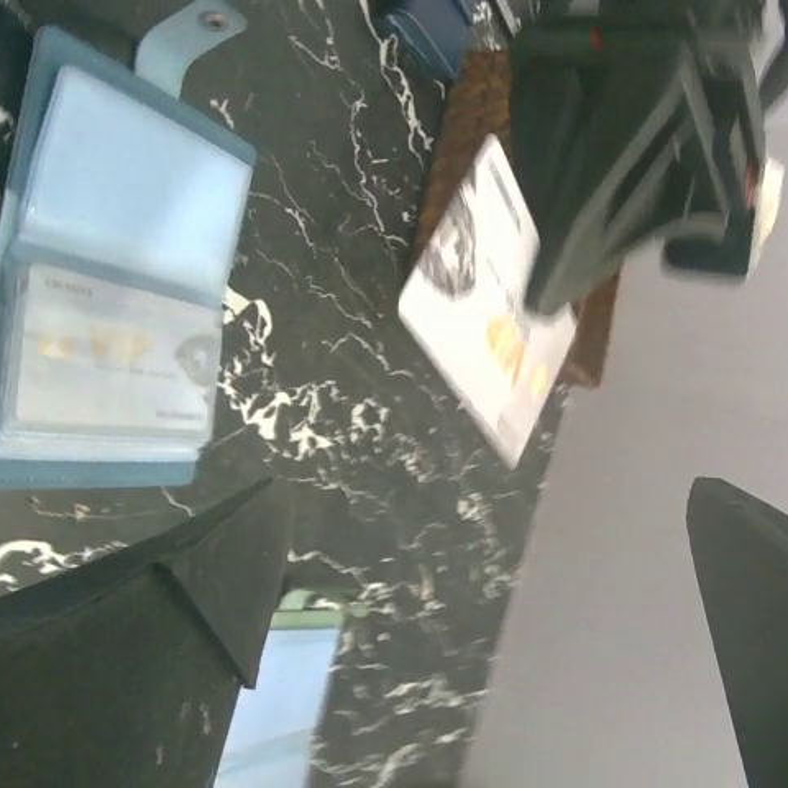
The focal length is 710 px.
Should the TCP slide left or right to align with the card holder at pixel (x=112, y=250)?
left

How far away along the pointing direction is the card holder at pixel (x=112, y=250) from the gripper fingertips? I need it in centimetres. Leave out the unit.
13.6

